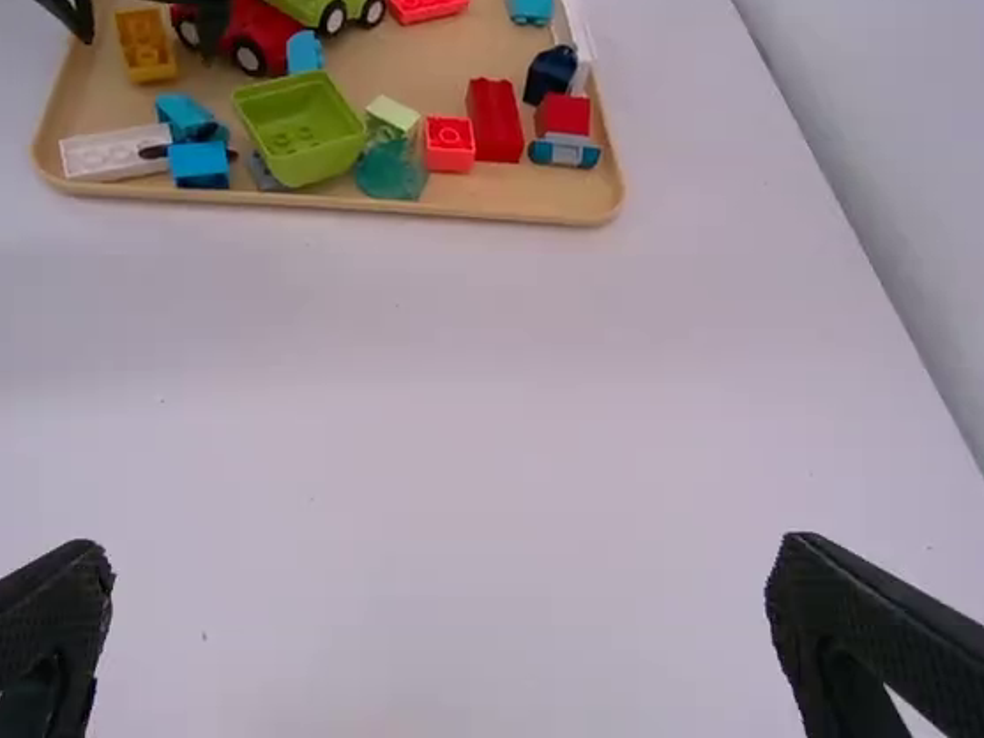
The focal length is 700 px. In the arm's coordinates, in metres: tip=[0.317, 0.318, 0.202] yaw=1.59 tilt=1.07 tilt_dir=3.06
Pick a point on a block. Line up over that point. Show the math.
Block: pixel (106, 156)
Spot straight below the gripper: (351, 730)
Offset right in the image ~ -0.169 m
Offset up in the image ~ 0.296 m
Image right, in the arm's axes = (cos(yaw), sin(yaw)) = (cos(1.59), sin(1.59)) = (-0.019, 1.000)
Image up, in the arm's axes = (-sin(yaw), cos(yaw)) = (-1.000, -0.019)
Move = offset right * image right + offset up * image up = -0.169 * (-0.019, 1.000) + 0.296 * (-1.000, -0.019) = (-0.293, -0.175) m
Target = tip + move = (0.317, 0.318) + (-0.293, -0.175) = (0.024, 0.143) m
Distance to move = sqrt((-0.293)**2 + (-0.175)**2) = 0.341 m
Lined up to begin with (within 0.02 m)? 0.341 >= 0.02, so no
